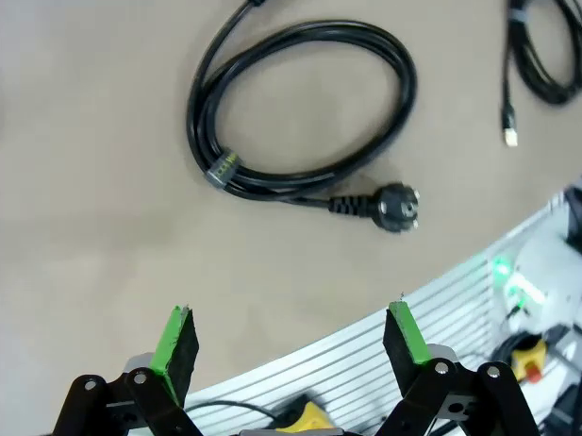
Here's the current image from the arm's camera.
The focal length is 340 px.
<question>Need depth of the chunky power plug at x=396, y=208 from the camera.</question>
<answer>Approx. 22.7cm.</answer>
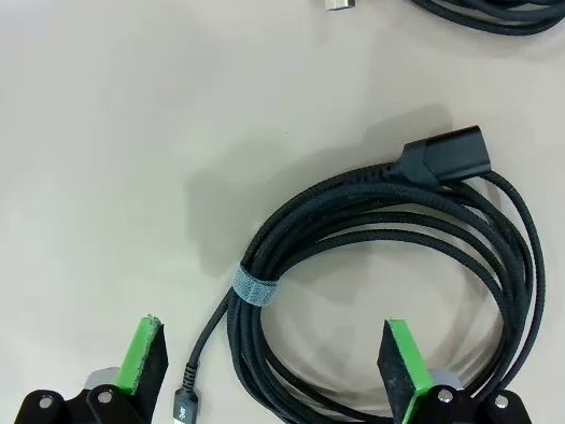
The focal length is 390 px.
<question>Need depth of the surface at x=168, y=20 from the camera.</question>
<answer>Approx. 14.4cm.</answer>
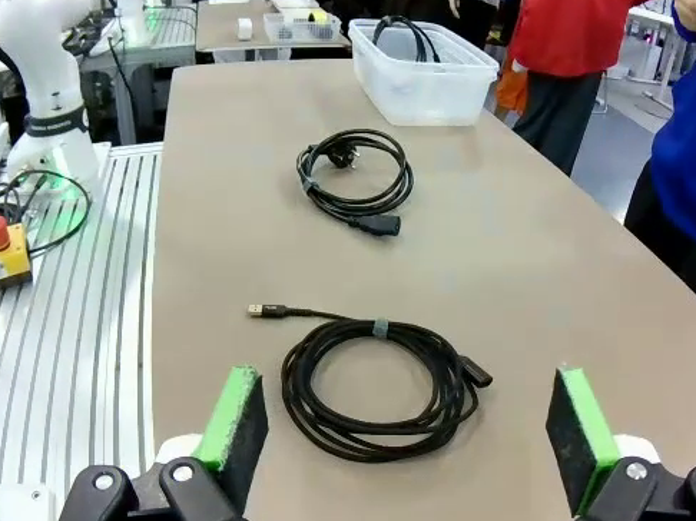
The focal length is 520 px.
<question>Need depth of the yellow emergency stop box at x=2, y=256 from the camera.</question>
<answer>Approx. 66.3cm.</answer>
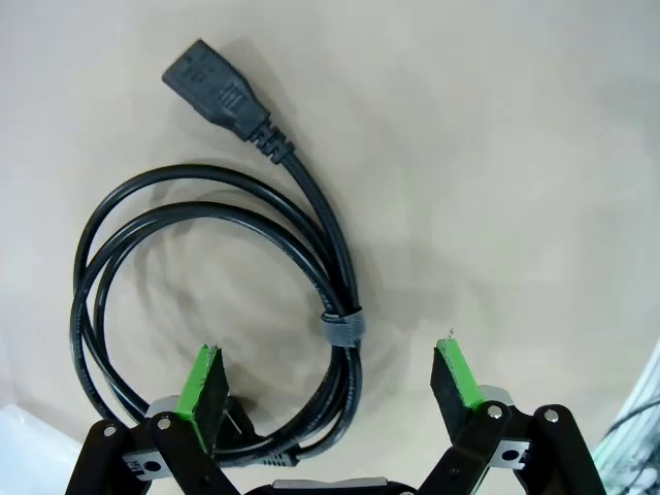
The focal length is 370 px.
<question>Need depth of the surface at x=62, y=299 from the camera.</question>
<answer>Approx. 20.7cm.</answer>
